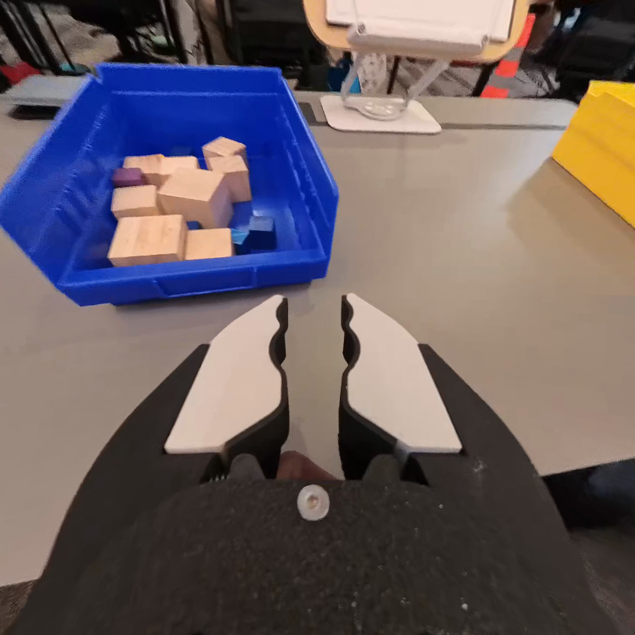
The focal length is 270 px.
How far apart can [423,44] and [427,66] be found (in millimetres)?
4196

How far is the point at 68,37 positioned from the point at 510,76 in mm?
4204

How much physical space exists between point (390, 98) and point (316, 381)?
2.263 feet

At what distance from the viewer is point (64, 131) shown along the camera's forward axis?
21.9 centimetres

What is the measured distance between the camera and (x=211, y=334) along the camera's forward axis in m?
0.233

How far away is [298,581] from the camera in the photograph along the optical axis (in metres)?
0.040

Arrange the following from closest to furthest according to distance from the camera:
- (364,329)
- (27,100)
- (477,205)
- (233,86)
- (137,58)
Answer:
1. (364,329)
2. (233,86)
3. (477,205)
4. (27,100)
5. (137,58)

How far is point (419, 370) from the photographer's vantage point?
0.083 meters

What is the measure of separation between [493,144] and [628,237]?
278mm

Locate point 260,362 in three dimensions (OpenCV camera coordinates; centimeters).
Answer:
(-1.8, 1.4, 8.6)

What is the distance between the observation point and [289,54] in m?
1.410

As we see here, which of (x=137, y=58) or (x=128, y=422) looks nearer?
(x=128, y=422)

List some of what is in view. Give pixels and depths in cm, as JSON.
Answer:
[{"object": "purple cube", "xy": [128, 177], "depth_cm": 27.5}, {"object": "blue box", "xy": [192, 281], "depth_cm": 21.5}, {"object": "white mat", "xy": [379, 115], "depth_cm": 52.4}]

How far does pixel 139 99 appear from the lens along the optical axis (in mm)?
330

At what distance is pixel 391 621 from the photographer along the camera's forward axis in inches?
1.45

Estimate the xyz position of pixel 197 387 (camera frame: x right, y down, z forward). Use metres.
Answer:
(-0.035, 0.020, 0.077)

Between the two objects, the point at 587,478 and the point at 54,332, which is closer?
the point at 54,332

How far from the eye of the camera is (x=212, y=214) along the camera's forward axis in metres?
0.270
